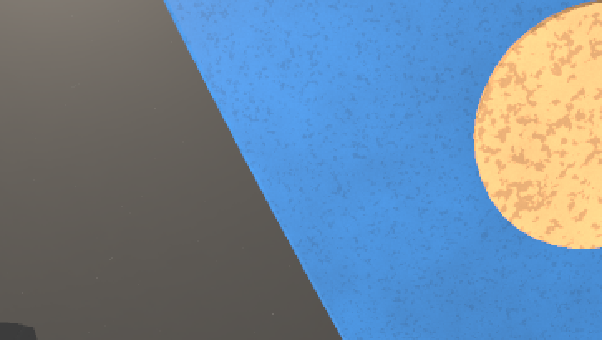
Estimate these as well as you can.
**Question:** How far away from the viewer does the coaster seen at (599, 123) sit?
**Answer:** 25.5 centimeters

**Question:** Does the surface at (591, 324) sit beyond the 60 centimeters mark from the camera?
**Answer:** Nope

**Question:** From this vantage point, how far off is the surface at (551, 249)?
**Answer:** 28.6 centimeters

